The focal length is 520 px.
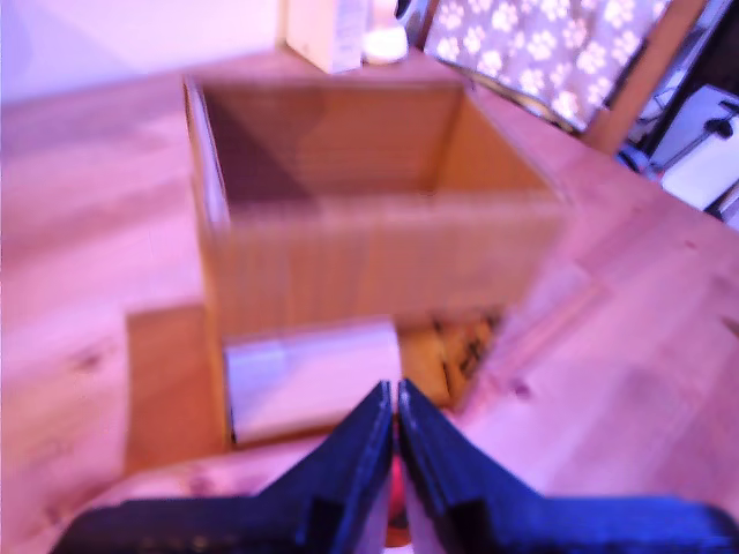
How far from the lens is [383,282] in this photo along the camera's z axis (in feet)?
0.72

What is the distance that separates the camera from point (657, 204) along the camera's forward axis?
0.55 meters

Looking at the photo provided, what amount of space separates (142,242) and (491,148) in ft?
0.90

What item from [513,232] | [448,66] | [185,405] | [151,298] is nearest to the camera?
[513,232]

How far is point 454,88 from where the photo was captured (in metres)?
0.28

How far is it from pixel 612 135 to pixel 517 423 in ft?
1.48

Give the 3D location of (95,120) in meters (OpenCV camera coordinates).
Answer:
(-0.264, -0.153, 0.498)

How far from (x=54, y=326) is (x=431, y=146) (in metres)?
0.26

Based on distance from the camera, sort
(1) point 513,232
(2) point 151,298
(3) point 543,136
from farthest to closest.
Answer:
(3) point 543,136
(2) point 151,298
(1) point 513,232

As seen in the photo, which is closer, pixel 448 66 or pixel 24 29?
pixel 24 29

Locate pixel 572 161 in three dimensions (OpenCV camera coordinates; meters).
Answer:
(0.222, -0.134, 0.583)

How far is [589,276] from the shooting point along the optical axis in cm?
45.1

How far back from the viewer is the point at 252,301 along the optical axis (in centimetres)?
20.2

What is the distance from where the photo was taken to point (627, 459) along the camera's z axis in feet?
1.09

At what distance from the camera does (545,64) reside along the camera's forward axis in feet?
2.13

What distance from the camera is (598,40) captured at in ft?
1.99

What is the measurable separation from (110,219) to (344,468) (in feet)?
1.28

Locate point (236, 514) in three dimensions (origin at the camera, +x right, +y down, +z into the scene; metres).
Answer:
(-0.014, 0.024, 0.055)

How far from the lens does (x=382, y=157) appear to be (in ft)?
0.98

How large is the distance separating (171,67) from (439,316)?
1.634 feet

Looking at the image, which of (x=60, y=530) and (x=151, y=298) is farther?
(x=151, y=298)

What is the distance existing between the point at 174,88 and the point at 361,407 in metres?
0.55

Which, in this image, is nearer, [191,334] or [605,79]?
[191,334]
